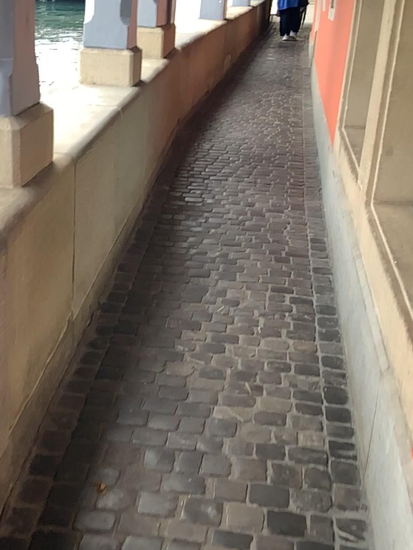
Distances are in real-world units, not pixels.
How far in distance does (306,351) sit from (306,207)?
1705mm

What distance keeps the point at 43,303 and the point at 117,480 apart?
23.3 inches

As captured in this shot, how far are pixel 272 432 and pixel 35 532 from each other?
79cm

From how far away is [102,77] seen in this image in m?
3.78

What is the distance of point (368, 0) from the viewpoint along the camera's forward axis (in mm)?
3980

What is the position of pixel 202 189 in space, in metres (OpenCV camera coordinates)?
(-0.03, -0.52, 4.74)

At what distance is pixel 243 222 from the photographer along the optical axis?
13.8ft

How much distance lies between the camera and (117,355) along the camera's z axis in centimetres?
279

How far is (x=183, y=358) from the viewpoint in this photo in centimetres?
280

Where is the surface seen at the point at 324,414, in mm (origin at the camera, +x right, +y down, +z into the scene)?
(370, 438, 2515)

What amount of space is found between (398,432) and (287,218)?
2.58 metres

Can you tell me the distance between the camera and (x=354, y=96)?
4.07 meters

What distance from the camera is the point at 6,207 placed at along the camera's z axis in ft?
6.27

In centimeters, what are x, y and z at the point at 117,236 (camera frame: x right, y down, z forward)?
(-43, -18, 376)

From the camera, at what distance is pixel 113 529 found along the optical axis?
1.95m

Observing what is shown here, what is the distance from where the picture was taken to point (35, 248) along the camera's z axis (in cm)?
223
